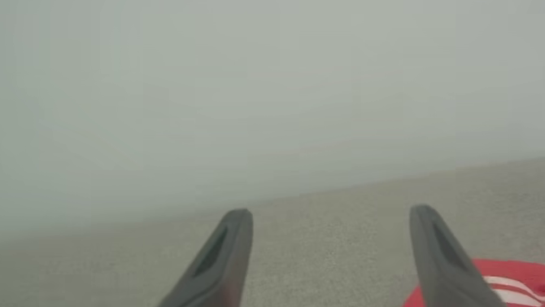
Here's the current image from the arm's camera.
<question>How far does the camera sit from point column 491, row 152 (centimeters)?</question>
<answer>Its depth is about 65.4 centimeters.</answer>
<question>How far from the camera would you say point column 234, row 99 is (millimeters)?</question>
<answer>549 millimeters or so.</answer>
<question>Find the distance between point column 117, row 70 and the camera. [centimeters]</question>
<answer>It's 51.5 centimeters away.</answer>
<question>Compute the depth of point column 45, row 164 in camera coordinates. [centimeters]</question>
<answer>Close to 55.2 centimeters.</answer>
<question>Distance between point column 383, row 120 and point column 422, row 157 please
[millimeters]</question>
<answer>Close to 104 millimeters.</answer>
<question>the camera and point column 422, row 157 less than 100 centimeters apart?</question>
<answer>yes</answer>
